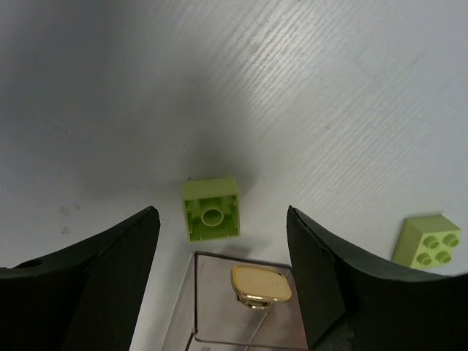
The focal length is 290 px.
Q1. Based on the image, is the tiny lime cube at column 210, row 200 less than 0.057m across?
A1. Yes

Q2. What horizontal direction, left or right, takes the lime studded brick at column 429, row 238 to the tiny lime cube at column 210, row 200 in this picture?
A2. Left

